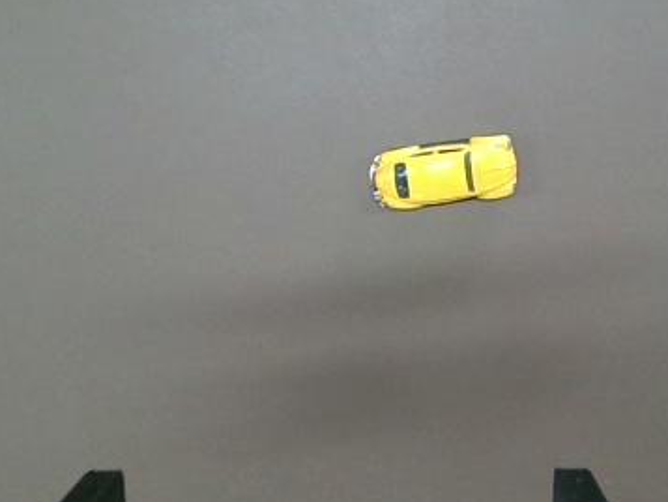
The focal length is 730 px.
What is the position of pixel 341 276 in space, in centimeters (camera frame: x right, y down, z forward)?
(0.7, 1.9, 57.4)

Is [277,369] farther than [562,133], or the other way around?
[277,369]

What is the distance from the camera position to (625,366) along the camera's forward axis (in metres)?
0.569

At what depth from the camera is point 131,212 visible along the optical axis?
1.896 feet

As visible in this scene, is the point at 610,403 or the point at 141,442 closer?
the point at 610,403

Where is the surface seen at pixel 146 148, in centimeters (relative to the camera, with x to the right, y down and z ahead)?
(-14.4, -7.9, 56.8)

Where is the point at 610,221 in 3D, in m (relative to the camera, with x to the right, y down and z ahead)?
(0.216, -0.022, 0.549)

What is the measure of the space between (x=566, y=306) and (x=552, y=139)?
13.2 centimetres

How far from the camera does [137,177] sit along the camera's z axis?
573 millimetres

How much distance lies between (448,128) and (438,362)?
0.185 metres

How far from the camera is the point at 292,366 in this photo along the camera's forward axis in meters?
0.590

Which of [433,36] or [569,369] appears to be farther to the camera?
[569,369]

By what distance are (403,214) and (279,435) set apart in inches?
8.11

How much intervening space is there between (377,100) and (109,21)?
21.1 cm

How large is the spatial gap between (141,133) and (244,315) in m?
0.162

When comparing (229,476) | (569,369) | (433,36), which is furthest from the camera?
(229,476)

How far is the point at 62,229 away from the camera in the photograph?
58.5 centimetres

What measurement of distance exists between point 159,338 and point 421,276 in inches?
8.44

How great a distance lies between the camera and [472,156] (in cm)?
52.3

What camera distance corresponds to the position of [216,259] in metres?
0.580

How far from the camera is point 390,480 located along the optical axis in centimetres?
60.1

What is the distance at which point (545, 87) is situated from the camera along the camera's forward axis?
53.5 centimetres

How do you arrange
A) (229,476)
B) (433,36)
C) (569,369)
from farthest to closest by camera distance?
(229,476), (569,369), (433,36)
